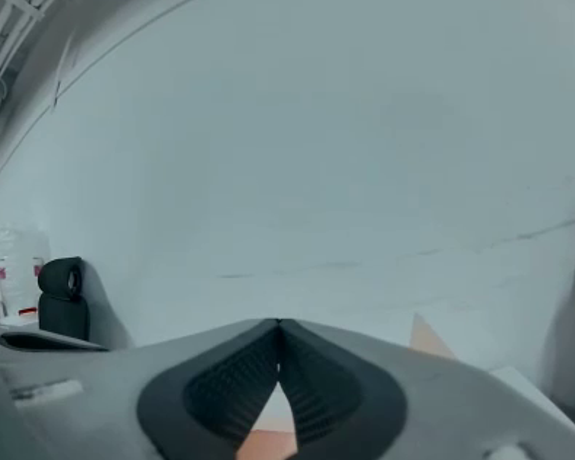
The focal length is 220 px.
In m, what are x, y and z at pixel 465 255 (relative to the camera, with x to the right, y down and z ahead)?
(0.389, 0.064, 0.412)

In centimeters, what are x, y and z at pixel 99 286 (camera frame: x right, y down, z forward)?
(-70.8, 23.0, 67.8)

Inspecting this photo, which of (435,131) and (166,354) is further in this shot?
(435,131)

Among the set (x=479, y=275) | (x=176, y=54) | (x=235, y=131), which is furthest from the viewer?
(x=176, y=54)

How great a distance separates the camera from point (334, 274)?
484 millimetres

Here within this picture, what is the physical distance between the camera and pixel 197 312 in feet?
1.87

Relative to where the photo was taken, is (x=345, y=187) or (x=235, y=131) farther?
(x=235, y=131)

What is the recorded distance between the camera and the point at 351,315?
1.558ft

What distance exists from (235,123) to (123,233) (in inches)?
20.65

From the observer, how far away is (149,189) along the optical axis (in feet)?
2.00

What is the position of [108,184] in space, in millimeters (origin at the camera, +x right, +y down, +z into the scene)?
(-660, -156, 662)

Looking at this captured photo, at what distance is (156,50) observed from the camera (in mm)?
619

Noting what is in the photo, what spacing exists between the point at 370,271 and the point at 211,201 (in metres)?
0.42

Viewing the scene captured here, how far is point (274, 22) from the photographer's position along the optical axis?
0.51 m

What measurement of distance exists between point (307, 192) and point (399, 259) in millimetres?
251

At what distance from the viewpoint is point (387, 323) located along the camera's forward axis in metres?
0.46

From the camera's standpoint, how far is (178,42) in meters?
0.59

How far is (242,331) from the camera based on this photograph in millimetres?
96

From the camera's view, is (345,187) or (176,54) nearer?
(345,187)

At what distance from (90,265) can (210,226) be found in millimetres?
605

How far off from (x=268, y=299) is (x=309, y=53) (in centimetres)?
65.2

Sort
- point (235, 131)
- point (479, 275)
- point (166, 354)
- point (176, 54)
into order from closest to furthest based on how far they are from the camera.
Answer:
point (166, 354), point (479, 275), point (235, 131), point (176, 54)

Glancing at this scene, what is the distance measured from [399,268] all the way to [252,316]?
361 mm
